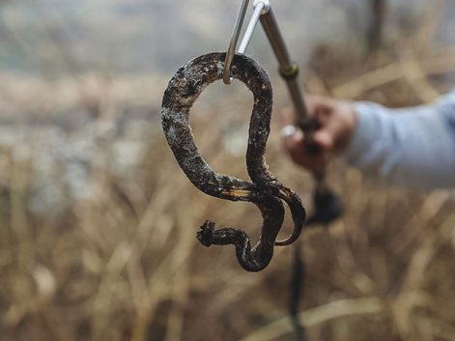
Give the depth of the snake body coil near (256, 162) relative to the camera.
0.943 metres
